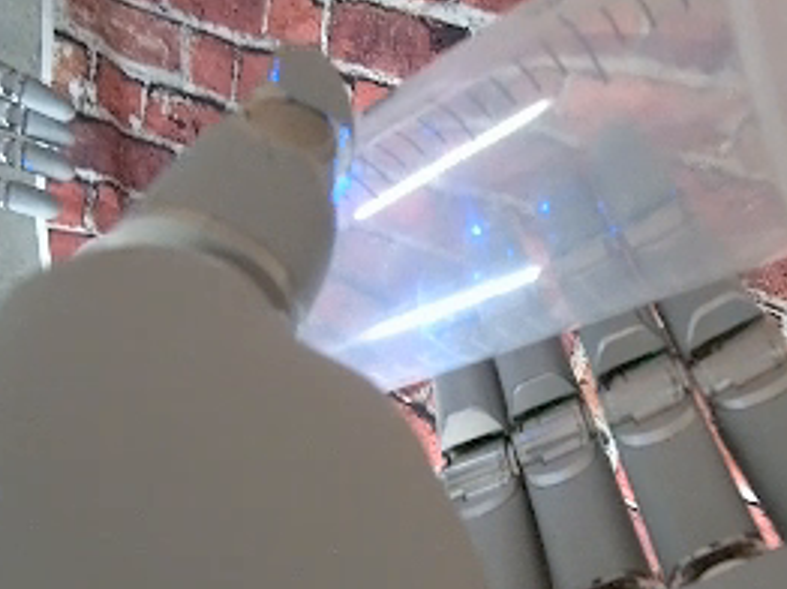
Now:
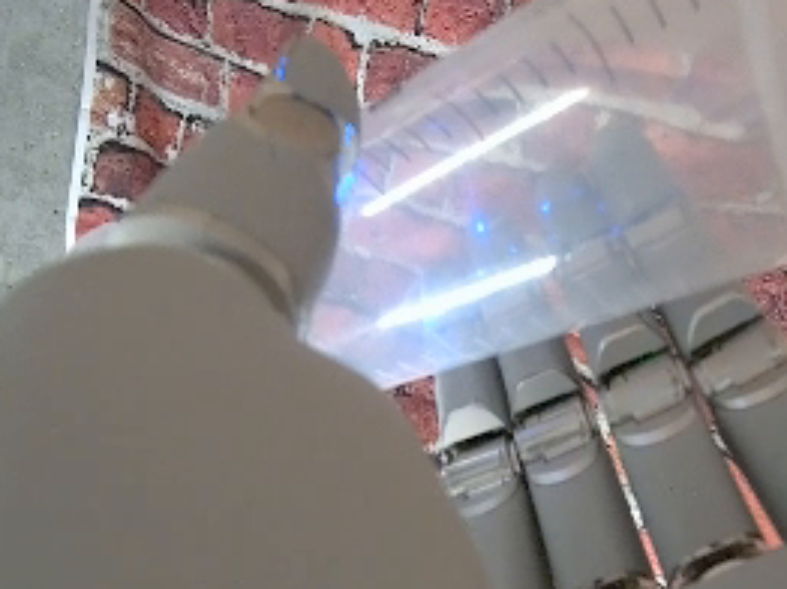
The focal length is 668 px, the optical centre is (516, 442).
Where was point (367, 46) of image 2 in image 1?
[329, 3]
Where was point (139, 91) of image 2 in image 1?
[99, 59]
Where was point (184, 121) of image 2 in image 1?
[145, 89]
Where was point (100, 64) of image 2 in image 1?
[58, 33]
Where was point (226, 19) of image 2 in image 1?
out of view
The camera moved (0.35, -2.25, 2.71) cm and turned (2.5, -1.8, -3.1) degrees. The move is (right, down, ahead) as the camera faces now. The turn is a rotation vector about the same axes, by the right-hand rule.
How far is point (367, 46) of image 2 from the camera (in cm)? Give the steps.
Match in image 1: (329, 3)
Lens distortion: small, but non-square pixels can throw off triangulation
Depth by eye ≈ 71.7 cm
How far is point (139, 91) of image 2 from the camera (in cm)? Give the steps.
Match in image 1: (99, 59)
Lens distortion: small, but non-square pixels can throw off triangulation
Depth by eye ≈ 84.3 cm
